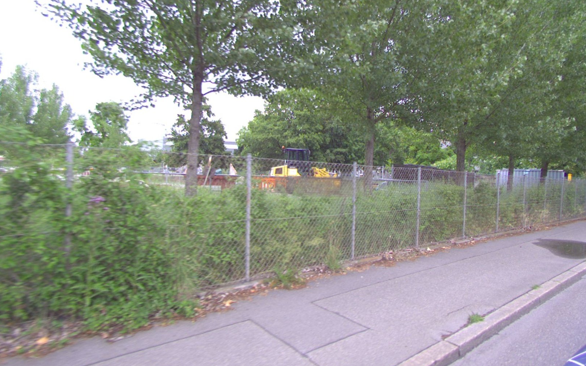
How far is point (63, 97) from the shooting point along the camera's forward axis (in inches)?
1529

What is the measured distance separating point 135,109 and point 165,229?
2082mm

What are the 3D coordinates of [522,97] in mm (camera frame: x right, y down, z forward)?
(6428, -2300, 10128)

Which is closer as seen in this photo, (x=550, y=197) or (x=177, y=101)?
(x=177, y=101)

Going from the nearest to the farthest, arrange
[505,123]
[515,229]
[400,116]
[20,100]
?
[400,116], [515,229], [505,123], [20,100]

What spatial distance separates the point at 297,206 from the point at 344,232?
1391 mm

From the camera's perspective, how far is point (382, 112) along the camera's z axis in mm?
9111

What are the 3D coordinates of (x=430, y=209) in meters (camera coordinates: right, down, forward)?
(2.99, 0.56, 7.88)

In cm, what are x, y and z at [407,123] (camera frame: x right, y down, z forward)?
(279, -141, 878)

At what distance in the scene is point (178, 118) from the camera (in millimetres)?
49290

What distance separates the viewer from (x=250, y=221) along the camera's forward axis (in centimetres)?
454

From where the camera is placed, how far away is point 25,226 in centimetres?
317

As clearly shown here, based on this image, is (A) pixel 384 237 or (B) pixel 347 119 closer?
(A) pixel 384 237

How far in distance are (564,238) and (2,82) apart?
107 ft

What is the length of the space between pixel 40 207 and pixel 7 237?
0.37m

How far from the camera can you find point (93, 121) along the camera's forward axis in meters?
54.7

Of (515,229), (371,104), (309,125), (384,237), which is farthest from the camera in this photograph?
(309,125)

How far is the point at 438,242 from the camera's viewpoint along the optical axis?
754cm

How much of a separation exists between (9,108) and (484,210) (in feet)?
97.9

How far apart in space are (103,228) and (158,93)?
8.54 feet

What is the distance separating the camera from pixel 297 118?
42240 mm

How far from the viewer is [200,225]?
4.28 meters

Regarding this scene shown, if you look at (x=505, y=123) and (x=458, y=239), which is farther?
(x=505, y=123)
